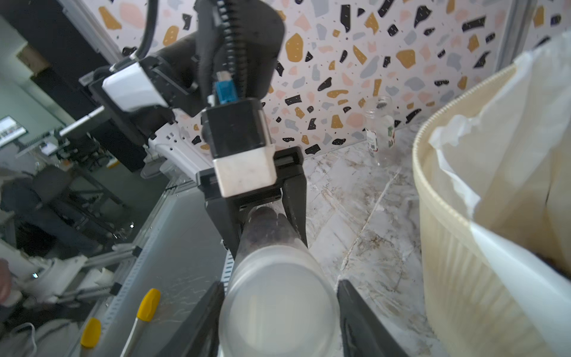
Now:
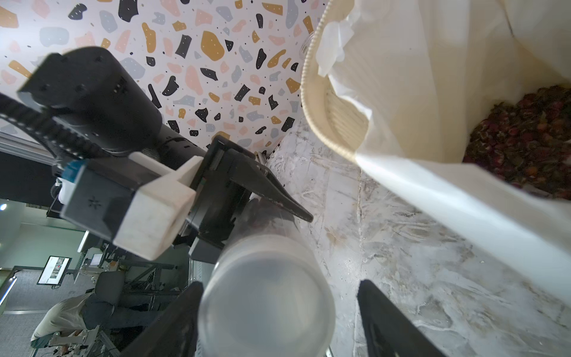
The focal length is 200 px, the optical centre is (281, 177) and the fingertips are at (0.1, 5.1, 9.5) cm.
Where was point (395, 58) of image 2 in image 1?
[474, 166]
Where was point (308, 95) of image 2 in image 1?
[418, 153]
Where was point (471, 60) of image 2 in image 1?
[510, 201]
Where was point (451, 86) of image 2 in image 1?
[489, 211]
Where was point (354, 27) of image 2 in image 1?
[472, 128]
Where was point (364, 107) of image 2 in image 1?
[471, 192]
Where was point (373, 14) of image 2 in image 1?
[484, 127]
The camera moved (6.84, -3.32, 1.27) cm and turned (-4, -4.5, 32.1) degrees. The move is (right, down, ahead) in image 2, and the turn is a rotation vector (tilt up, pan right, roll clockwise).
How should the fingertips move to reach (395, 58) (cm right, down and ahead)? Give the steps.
In image 1: (474, 166)
Lens distortion: small
With the camera's turn undone = (474, 166) rotated by (4, 4.5, -32.1) degrees = (467, 34)
Disparity in x = 467 - 395 = 72 px
Pixels from centre = 467 - 281 = 186 px
Depth = (focal length · move right - pixels from centre · move ahead) / disparity = (200 · 6.84 - 186 · 1.27) / 72 = (1368 - 236.22) / 72 = 1131.78 / 72 = 15.7 cm
Right of the camera ≈ 9.0 cm
Down from the camera ≈ -8.7 cm
Offset = (right, down, depth) - fingertips = (9.0, -8.7, 15.7) - (0.1, 5.1, 9.5) = (8.9, -13.8, 6.2) cm
Between the fingers? no
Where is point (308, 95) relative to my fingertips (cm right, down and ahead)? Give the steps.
In image 1: (418, 153)
Lens distortion: small
With the camera's turn undone = (418, 153) rotated by (4, 4.5, -32.1) degrees = (404, 58)
Disparity in x = 404 - 308 = 96 px
Pixels from centre = 404 - 281 = 123 px
Depth = (focal length · move right - pixels from centre · move ahead) / disparity = (200 · 6.84 - 123 · 1.27) / 96 = (1368 - 156.21) / 96 = 1211.79 / 96 = 12.6 cm
Right of the camera ≈ 1.7 cm
Down from the camera ≈ -4.8 cm
Offset = (right, down, depth) - fingertips = (1.7, -4.8, 12.6) - (0.1, 5.1, 9.5) = (1.6, -9.9, 3.1) cm
Between the fingers? no
